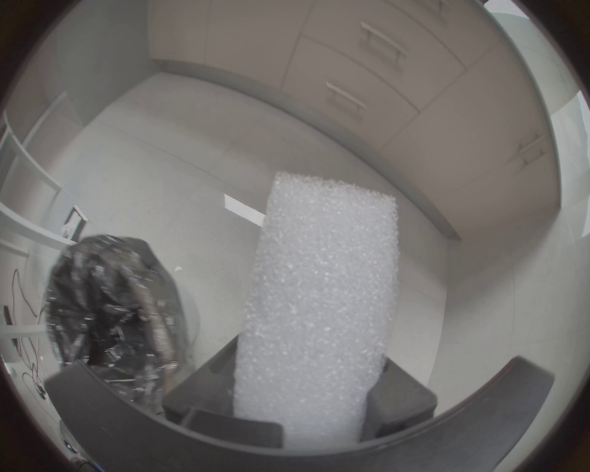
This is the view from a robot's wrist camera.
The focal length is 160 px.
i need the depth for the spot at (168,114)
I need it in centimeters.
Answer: 41.0 centimeters.
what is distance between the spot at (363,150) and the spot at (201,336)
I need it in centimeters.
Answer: 87.6 centimeters.
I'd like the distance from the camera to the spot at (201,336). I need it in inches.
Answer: 12.0 inches.
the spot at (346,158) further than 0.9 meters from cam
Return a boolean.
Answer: False
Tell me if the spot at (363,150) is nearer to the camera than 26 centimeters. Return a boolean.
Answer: False
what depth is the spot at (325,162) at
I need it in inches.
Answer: 22.8 inches.
